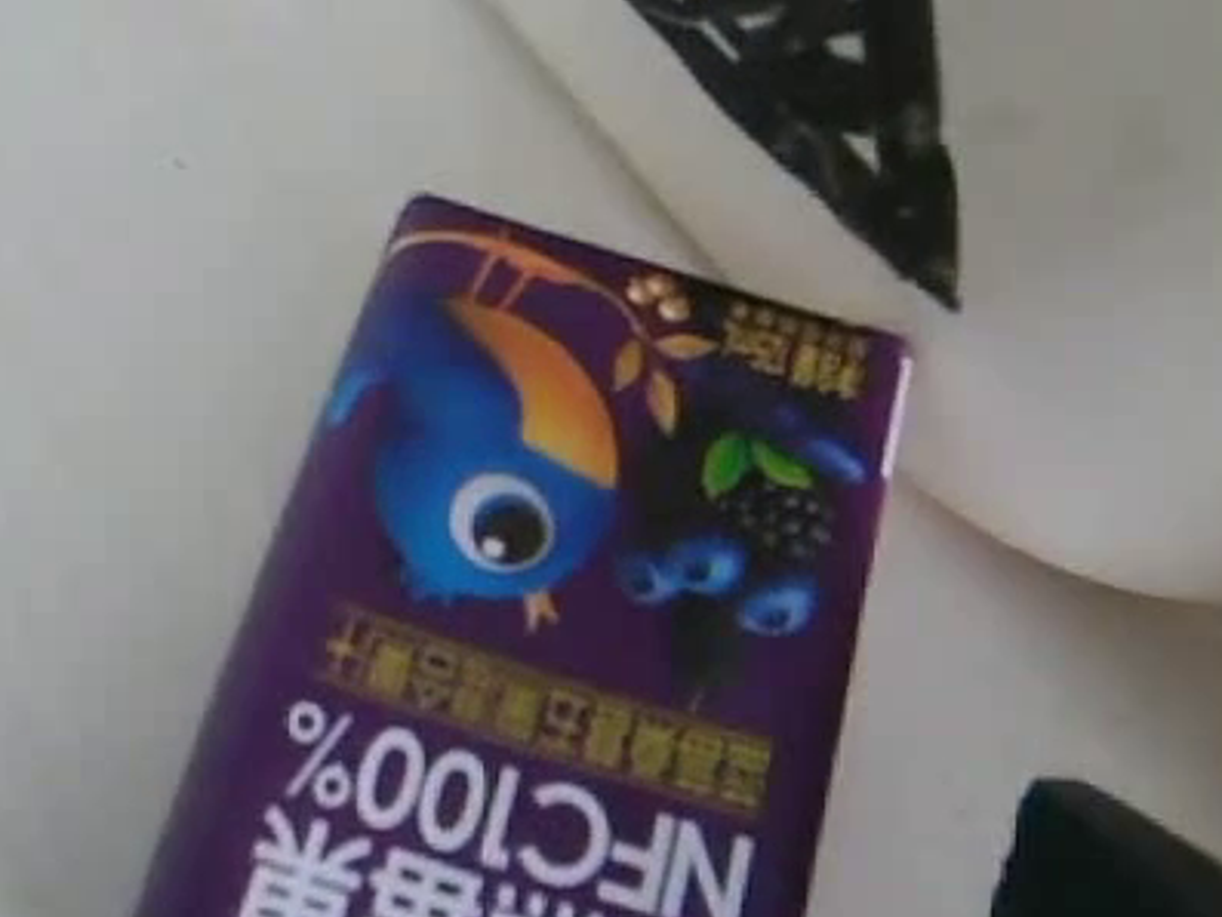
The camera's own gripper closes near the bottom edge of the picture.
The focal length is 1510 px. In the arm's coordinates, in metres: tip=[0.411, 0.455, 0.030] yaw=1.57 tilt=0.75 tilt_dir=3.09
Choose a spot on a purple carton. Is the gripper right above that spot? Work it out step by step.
Purple carton: at (518, 755)
Where the gripper would land: (411, 875)
Gap right in the picture ~ 0.008 m
Gap up in the picture ~ 0.009 m
Picture right, in the arm's axes = (cos(yaw), sin(yaw)) = (cos(1.57), sin(1.57)) = (0.001, 1.000)
Picture up, in the arm's axes = (-sin(yaw), cos(yaw)) = (-1.000, 0.001)
Move = gap right * picture right + gap up * picture up = 0.008 * (0.001, 1.000) + 0.009 * (-1.000, 0.001) = (-0.009, 0.008) m
Goal = tip + move = (0.411, 0.455) + (-0.009, 0.008) = (0.402, 0.463) m
Distance to move = sqrt((-0.009)**2 + 0.008**2) = 0.012 m
Lined up (within 0.02 m)? 0.012 < 0.02, so yes
